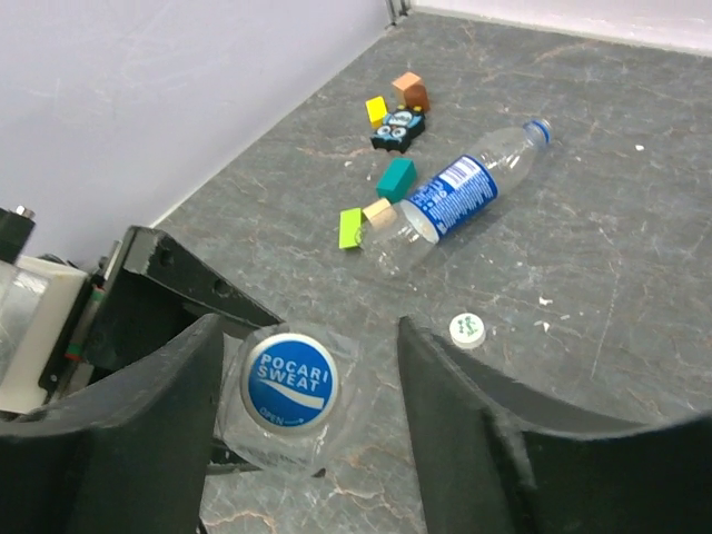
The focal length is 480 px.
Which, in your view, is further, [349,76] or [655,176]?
[349,76]

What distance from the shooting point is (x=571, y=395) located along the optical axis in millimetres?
384

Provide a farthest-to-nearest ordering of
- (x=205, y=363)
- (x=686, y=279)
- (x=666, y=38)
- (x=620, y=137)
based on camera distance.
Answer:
(x=666, y=38) → (x=620, y=137) → (x=686, y=279) → (x=205, y=363)

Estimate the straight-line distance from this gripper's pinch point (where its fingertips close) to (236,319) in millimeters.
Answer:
86

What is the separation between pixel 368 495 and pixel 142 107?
0.606 m

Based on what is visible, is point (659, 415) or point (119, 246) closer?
point (119, 246)

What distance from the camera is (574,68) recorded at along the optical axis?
607 mm

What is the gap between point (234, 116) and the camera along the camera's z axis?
2.569ft

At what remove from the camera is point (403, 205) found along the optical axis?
48.6 centimetres

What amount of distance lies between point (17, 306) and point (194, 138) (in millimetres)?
676

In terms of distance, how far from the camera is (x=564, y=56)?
2.055 feet

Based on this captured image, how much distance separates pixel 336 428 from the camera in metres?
0.135

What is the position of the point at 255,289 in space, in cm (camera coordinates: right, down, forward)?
(-11.8, 2.7, 55.4)

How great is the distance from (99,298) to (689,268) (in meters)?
0.440

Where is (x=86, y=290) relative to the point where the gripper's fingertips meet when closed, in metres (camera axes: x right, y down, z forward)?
(-0.098, -0.007, 0.041)

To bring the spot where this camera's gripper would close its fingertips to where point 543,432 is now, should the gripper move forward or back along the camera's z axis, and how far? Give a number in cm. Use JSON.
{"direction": "back", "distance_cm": 8.8}

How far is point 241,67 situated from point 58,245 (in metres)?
0.399

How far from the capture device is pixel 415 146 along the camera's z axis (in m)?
0.614

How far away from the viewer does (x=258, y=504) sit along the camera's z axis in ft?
1.324

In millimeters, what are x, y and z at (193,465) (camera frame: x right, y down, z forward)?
(-37, 45, 106)

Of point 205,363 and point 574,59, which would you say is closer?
point 205,363

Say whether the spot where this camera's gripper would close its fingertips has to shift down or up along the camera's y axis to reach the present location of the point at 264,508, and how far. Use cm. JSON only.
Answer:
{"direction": "down", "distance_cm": 18.8}

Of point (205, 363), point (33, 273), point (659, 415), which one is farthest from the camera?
point (659, 415)

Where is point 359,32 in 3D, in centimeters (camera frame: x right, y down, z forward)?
(0.5, -41.9, 86.1)

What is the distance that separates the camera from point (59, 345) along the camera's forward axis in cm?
18.2

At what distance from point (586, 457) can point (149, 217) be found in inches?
32.11

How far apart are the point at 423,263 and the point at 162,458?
0.432 m
